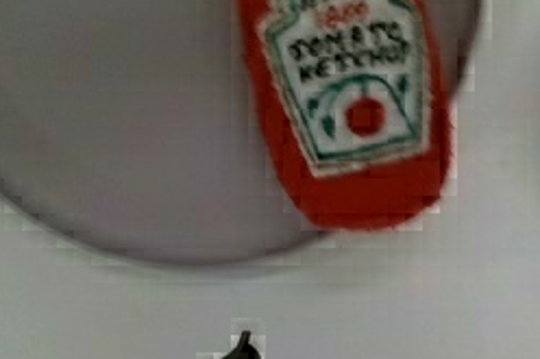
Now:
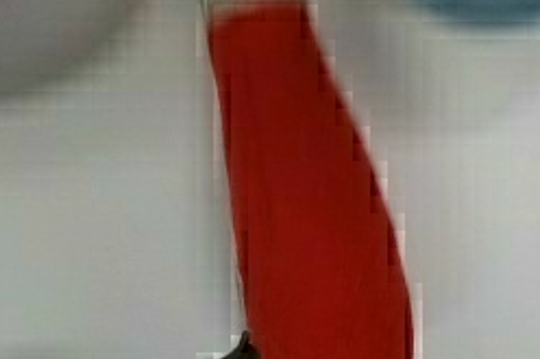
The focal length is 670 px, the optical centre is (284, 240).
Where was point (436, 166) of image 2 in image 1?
out of view
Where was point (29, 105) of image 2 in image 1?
out of view
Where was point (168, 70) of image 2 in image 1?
out of view
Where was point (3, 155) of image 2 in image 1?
out of view
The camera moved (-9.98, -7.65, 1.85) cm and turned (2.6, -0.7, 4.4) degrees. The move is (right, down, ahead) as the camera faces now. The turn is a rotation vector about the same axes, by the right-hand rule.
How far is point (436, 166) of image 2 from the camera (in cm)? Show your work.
Match in image 1: out of view, so can't triangulate
Depth by eye ≈ 28.9 cm
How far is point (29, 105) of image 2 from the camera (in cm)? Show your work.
Match in image 1: out of view, so can't triangulate
Depth by eye ≈ 27.8 cm
